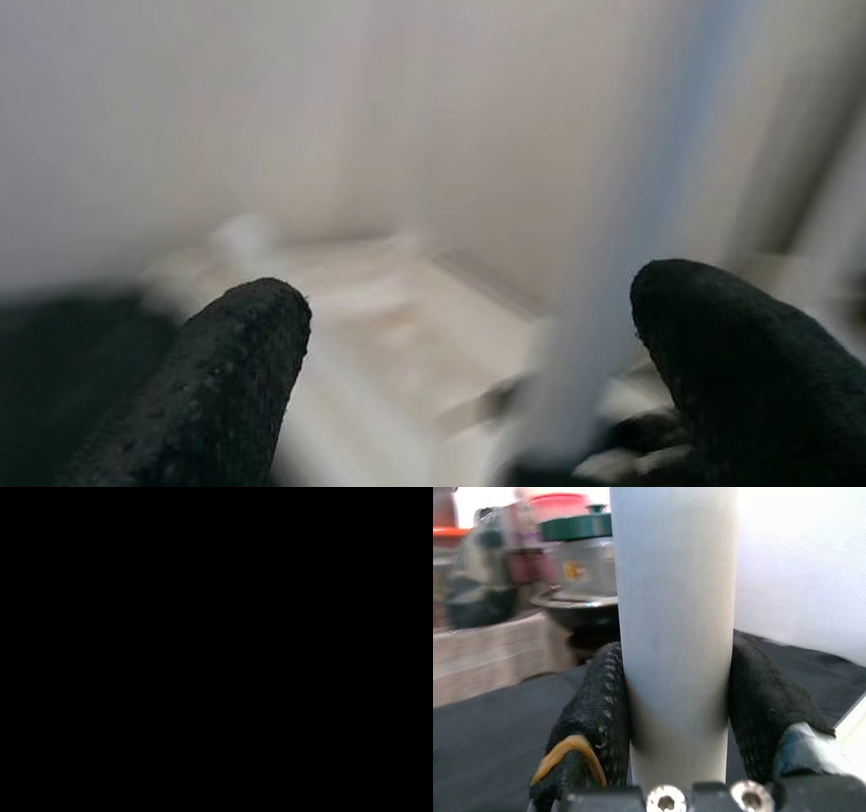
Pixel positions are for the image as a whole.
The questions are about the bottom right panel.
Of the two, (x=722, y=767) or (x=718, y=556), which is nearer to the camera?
(x=718, y=556)

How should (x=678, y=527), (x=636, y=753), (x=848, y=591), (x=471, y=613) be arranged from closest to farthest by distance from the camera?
(x=678, y=527), (x=636, y=753), (x=848, y=591), (x=471, y=613)

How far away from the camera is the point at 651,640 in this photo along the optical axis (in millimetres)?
68

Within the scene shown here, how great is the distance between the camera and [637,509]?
0.202 feet

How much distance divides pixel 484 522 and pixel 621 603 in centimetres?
95.1

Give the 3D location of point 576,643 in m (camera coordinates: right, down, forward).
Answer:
(-0.199, -0.011, 0.744)

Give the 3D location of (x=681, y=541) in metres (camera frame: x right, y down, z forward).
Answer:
(0.007, -0.024, 0.061)

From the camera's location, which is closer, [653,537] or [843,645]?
[653,537]

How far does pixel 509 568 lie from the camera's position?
0.856 m

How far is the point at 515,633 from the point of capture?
839 millimetres

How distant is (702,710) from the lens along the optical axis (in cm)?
7.6

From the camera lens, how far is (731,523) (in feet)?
0.209

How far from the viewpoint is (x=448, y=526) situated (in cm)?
78.1

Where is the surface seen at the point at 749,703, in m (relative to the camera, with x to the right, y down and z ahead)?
(0.024, 0.013, 0.066)

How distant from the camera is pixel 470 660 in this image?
78.4 cm

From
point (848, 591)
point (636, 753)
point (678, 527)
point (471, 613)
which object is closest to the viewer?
point (678, 527)

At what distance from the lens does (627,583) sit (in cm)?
6.8

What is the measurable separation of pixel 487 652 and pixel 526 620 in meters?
0.144

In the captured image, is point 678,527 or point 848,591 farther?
point 848,591

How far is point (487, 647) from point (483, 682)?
0.349 feet

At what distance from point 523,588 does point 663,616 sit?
3.090 ft

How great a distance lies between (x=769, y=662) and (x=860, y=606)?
51.7 cm
